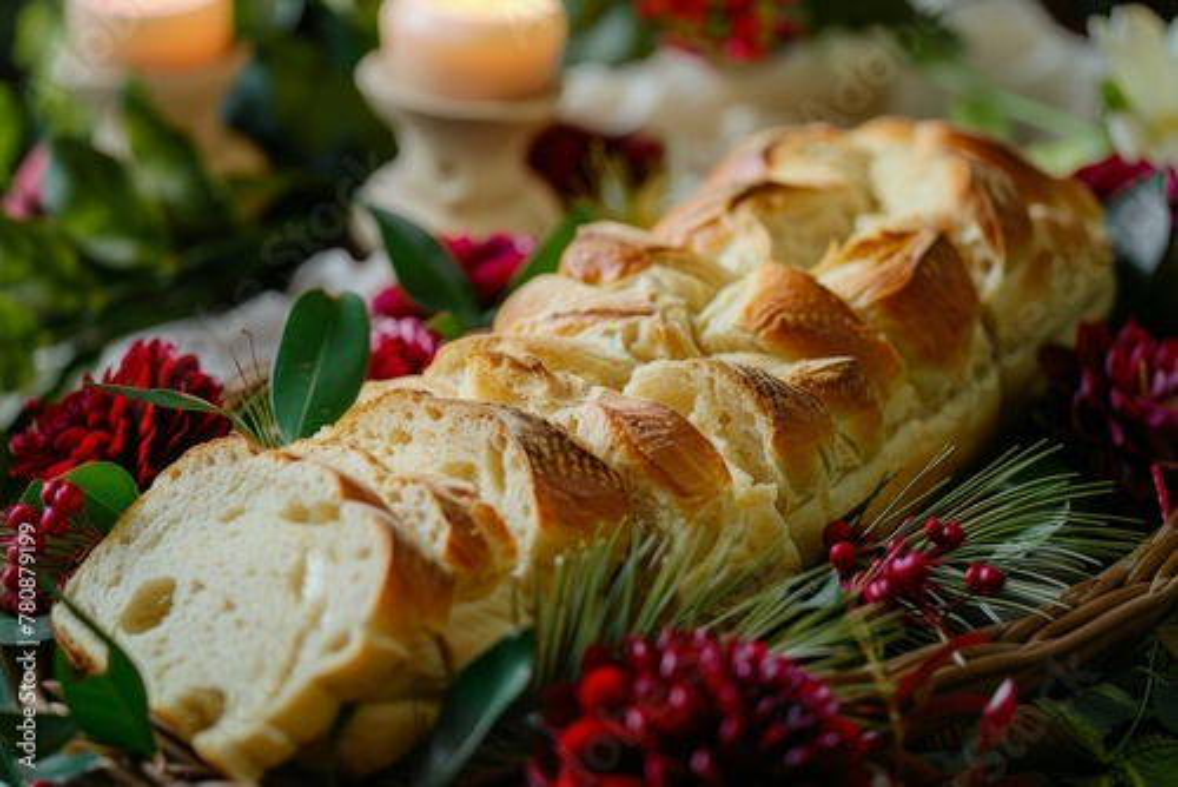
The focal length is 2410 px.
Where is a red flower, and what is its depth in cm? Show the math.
Pixel: (477, 267)
Edge pixels: (373, 312), (535, 241)
Apparent size = sqrt((535 - 373)**2 + (312 - 241)**2) = 177 px
Physical size ~ 7.6 cm
Distance from the camera = focal length * physical size / apparent size = 2410 * 7.6 / 177 = 103.5 cm
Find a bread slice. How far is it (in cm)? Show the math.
Pixel: (495, 465)
Edge pixels: (354, 408), (623, 519)
Apparent size = sqrt((623 - 354)**2 + (519 - 408)**2) = 291 px
Physical size ~ 9.3 cm
Distance from the camera = focal length * physical size / apparent size = 2410 * 9.3 / 291 = 77.0 cm
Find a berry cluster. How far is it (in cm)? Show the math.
Pixel: (905, 566)
Edge pixels: (828, 554), (1004, 578)
Apparent size = sqrt((1004 - 828)**2 + (578 - 554)**2) = 178 px
Physical size ~ 5.8 cm
Distance from the camera = focal length * physical size / apparent size = 2410 * 5.8 / 178 = 78.5 cm
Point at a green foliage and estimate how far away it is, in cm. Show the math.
Pixel: (319, 364)
Edge pixels: (293, 441), (347, 293)
Apparent size = sqrt((347 - 293)**2 + (441 - 293)**2) = 158 px
Physical size ~ 5.7 cm
Distance from the camera = focal length * physical size / apparent size = 2410 * 5.7 / 158 = 86.9 cm
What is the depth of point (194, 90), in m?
1.22
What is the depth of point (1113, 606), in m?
0.79
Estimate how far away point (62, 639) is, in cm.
75.7
